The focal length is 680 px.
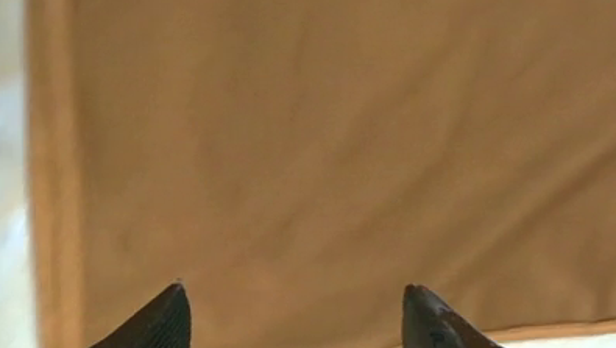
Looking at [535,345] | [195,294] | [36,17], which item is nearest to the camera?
[36,17]

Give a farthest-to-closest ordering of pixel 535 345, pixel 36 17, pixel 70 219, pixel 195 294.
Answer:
1. pixel 535 345
2. pixel 195 294
3. pixel 70 219
4. pixel 36 17

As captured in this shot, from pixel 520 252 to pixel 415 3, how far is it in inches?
4.83

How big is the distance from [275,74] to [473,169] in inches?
3.68

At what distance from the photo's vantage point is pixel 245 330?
0.862 ft

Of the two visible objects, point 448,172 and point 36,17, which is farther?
point 448,172

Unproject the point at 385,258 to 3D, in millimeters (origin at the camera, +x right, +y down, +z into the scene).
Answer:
(31, 34, 273)

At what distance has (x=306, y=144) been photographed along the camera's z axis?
0.802ft

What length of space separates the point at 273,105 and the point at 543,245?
0.473 ft

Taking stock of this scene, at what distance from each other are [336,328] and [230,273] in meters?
0.055

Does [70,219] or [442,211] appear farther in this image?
[442,211]

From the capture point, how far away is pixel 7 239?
219mm

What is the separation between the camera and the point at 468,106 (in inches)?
10.32

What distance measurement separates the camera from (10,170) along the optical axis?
0.697ft

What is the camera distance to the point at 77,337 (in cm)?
23.9

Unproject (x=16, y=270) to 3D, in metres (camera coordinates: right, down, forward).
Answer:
(-0.098, 0.033, 0.224)

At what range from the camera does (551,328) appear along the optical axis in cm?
32.0

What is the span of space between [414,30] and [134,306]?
0.141 meters

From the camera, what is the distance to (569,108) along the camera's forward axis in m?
0.279

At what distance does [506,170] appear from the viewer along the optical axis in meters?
0.279

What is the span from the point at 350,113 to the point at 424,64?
1.30 inches

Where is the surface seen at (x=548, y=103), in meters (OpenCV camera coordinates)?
(0.097, -0.028, 0.275)

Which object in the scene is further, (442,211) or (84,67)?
(442,211)
